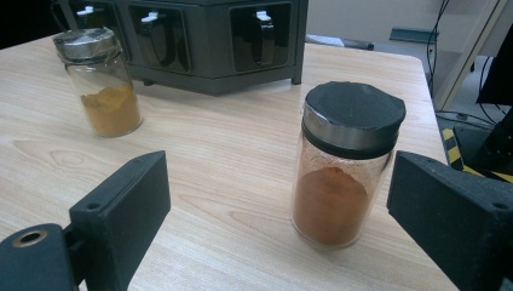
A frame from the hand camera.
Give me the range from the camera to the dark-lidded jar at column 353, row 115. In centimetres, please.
15.4 cm
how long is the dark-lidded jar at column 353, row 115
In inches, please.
4.9 in
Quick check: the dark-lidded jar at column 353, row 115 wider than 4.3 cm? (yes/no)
yes
